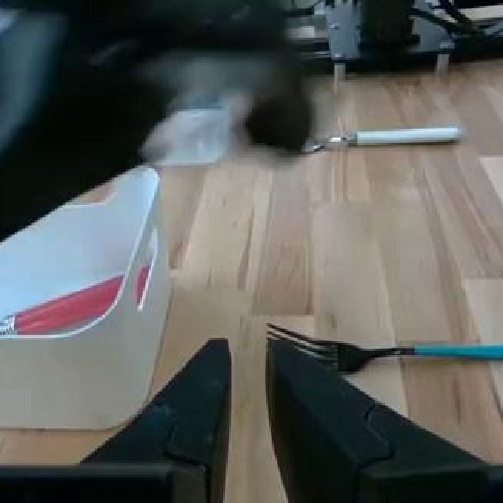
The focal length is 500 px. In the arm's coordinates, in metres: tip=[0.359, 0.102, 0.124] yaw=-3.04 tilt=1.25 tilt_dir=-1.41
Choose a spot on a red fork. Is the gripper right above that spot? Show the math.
Red fork: at (66, 309)
Spot straight below the gripper: below the picture
Gap right in the picture ≈ -0.122 m
Gap up in the picture ≈ 0.164 m
Picture right, in the arm's axes = (cos(yaw), sin(yaw)) = (cos(-3.04), sin(-3.04)) = (-0.995, -0.101)
Picture up, in the arm's axes = (-sin(yaw), cos(yaw)) = (0.101, -0.995)
Move = gap right * picture right + gap up * picture up = -0.122 * (-0.995, -0.101) + 0.164 * (0.101, -0.995) = (0.138, -0.151) m
Goal = tip + move = (0.359, 0.102) + (0.138, -0.151) = (0.497, -0.049) m
Length of the move = sqrt(0.138^2 + (-0.151)^2) = 0.205 m
Lined up (within 0.02 m)? 0.205 >= 0.02, so no
